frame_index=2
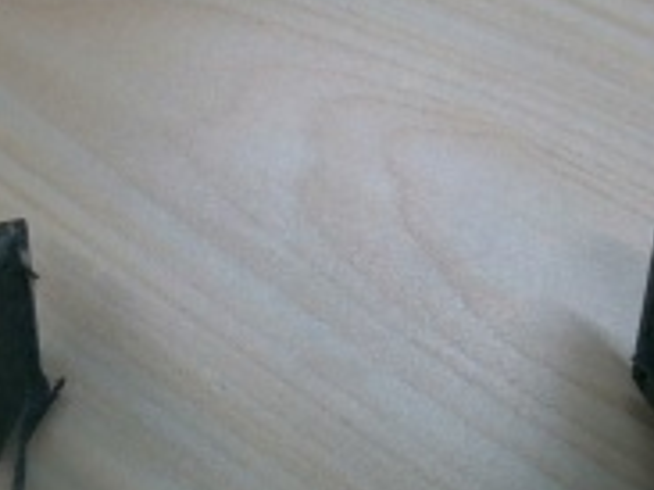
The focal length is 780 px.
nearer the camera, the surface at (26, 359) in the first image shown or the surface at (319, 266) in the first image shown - the surface at (26, 359) in the first image shown
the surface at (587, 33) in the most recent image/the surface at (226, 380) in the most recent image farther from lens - the surface at (587, 33) in the most recent image
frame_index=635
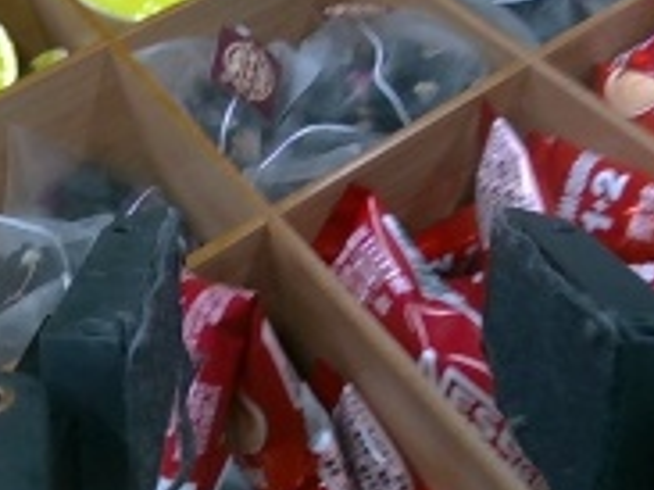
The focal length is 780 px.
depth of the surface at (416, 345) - 13.9 centimeters
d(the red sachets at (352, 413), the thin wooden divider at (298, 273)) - 2.9 centimeters
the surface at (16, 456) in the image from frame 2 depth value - 9.7 centimeters
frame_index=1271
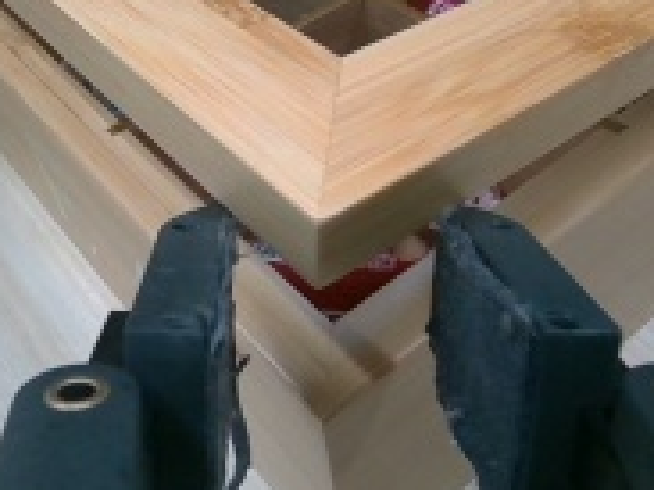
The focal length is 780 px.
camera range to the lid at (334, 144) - 8.7 centimeters
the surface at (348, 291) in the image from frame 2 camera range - 11.0 centimeters
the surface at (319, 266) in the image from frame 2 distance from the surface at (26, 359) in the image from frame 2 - 4.2 centimeters
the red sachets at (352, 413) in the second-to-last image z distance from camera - 15.2 centimeters
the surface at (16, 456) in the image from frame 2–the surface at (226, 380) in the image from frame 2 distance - 2.8 centimeters
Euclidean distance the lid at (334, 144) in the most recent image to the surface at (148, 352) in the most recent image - 3.2 centimeters
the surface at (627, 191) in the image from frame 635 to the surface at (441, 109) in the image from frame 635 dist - 4.0 centimeters
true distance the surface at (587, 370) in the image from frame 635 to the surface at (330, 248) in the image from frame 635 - 8.7 centimeters
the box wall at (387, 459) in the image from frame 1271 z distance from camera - 14.0 centimeters
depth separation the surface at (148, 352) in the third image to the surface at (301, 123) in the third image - 2.1 centimeters
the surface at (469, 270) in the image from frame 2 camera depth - 11.3 centimeters
